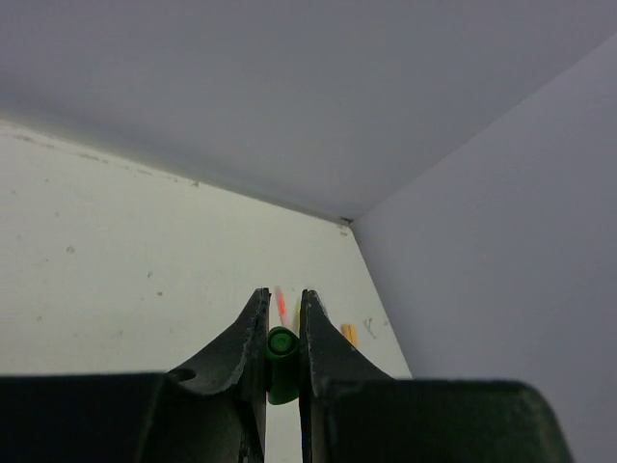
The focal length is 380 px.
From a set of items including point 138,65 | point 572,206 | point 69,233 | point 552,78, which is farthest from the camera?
point 552,78

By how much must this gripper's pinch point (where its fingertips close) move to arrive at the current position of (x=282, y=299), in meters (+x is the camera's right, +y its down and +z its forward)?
(-0.043, 0.082, 0.467)

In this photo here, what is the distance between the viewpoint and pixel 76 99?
469mm

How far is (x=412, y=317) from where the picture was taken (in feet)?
2.826

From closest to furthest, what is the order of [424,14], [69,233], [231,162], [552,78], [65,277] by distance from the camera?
[65,277] → [69,233] → [424,14] → [231,162] → [552,78]

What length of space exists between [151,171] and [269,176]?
230 mm

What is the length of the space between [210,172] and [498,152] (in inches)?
23.76

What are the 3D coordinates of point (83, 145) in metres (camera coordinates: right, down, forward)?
(-0.309, -0.119, 0.498)

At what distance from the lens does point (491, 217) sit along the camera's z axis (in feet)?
2.602

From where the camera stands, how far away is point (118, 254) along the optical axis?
444 millimetres

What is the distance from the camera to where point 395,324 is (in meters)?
0.884

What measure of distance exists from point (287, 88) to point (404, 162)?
0.377m

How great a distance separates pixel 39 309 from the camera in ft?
1.157

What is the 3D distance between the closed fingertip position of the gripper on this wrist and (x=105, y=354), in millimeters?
318

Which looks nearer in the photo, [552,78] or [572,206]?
[572,206]

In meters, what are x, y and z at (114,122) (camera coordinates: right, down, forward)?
(-0.276, -0.154, 0.514)

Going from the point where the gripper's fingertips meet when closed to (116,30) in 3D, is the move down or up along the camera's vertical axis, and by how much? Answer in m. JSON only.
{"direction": "up", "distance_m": 0.253}

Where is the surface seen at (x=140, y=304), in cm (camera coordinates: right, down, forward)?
(-20.0, 8.0, 43.0)

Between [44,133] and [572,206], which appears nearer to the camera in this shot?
[44,133]

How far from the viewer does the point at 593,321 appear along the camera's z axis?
0.651 meters

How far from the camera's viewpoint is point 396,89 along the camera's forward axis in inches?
25.20

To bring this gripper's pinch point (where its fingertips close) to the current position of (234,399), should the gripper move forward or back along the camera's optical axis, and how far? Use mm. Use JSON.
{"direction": "back", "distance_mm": 87}

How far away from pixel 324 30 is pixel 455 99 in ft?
1.094

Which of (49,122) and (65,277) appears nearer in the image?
(65,277)

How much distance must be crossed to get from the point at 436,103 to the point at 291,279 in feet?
1.396

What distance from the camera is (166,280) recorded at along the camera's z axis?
474mm

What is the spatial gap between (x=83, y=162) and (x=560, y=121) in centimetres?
84.0
